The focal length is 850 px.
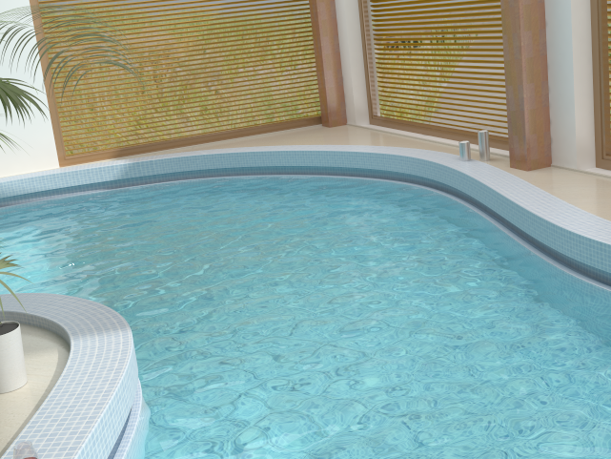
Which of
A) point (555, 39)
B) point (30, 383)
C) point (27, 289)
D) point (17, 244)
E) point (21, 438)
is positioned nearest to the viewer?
point (21, 438)

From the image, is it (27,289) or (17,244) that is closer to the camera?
(27,289)

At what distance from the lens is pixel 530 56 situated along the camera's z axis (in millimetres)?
8127

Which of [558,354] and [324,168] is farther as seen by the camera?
[324,168]

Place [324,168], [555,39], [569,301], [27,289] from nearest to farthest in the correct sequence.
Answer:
1. [569,301]
2. [27,289]
3. [555,39]
4. [324,168]

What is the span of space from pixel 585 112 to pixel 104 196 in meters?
6.08

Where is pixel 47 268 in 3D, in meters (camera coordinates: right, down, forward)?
(-2.39, 0.36, 7.86)

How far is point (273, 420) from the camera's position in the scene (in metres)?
4.46

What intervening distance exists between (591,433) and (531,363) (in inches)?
32.7

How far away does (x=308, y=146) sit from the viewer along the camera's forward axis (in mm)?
10892

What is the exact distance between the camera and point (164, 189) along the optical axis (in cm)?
1095

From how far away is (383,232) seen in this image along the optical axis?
25.5 feet

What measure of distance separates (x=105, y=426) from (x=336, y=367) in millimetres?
1507

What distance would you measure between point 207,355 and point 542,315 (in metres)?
2.16

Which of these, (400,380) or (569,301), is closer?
(400,380)

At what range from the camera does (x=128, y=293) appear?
685 cm

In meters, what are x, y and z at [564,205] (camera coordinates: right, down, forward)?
(2.05, -0.19, 6.65)

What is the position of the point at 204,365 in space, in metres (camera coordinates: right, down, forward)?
(-0.62, 0.84, 5.25)

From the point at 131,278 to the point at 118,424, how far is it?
3143 mm

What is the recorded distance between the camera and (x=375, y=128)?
485 inches

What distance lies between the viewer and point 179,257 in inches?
304

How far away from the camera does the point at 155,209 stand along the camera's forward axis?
9822 millimetres

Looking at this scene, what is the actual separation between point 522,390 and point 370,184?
556 centimetres
